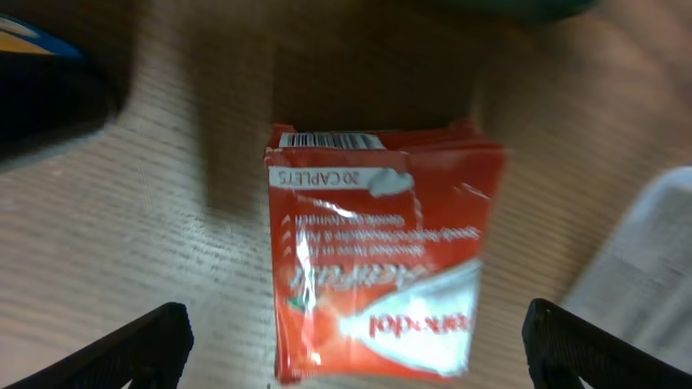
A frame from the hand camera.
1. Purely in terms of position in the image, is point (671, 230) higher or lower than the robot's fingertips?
higher
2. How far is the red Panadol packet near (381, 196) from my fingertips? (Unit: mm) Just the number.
35
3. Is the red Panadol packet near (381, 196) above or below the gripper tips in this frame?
above
